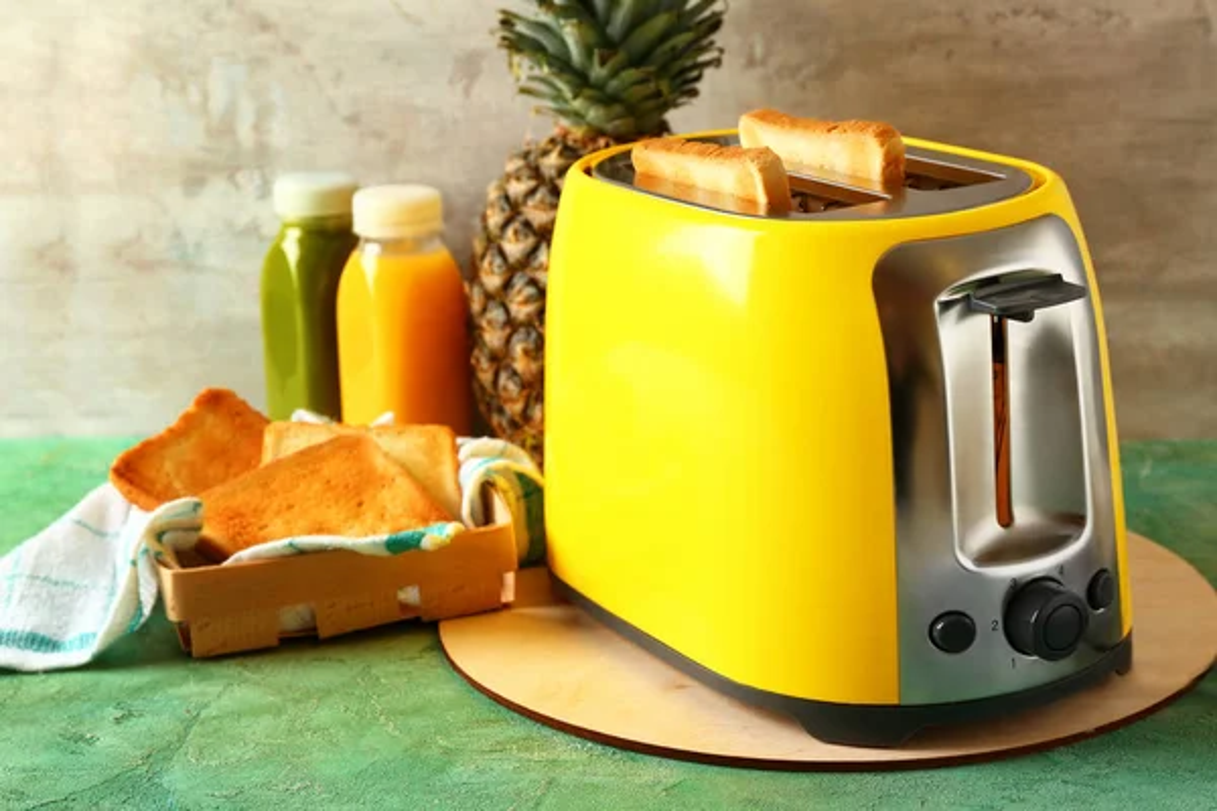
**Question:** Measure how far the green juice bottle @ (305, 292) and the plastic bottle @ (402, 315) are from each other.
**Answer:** Close to 6.6 centimeters.

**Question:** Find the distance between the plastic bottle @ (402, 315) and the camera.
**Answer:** The plastic bottle @ (402, 315) sits about 132.9 centimeters away.

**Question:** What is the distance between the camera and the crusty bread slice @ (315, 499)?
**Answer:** Close to 117.3 centimeters.

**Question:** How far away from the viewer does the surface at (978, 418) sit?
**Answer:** The camera is 100.6 centimeters from the surface at (978, 418).

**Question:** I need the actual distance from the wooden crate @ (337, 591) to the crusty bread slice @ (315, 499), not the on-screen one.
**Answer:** I'd say 5.1 centimeters.

